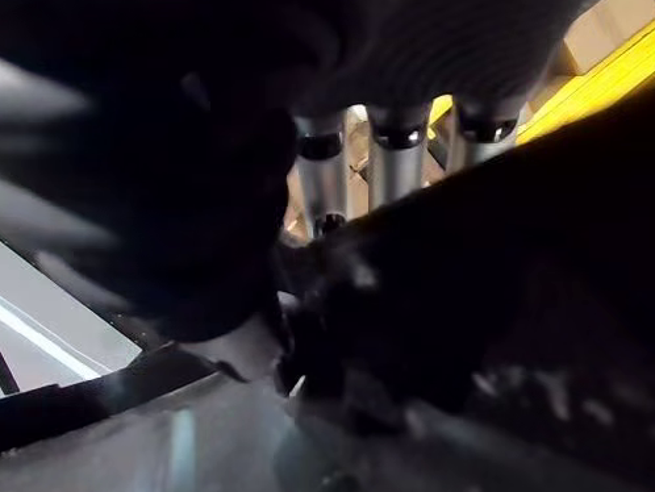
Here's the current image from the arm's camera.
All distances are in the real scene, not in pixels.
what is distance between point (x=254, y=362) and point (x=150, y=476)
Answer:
5.1 cm
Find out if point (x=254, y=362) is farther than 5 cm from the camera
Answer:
Yep
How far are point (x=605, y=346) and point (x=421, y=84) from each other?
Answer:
6.2 cm
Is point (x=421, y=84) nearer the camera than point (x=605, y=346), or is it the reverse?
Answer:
Point (x=605, y=346)
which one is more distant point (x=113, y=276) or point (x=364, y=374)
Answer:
Point (x=364, y=374)
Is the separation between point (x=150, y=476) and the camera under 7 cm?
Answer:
Nope
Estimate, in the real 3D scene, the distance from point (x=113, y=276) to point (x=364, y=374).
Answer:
5.8 cm
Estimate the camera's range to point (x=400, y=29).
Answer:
7.1 cm
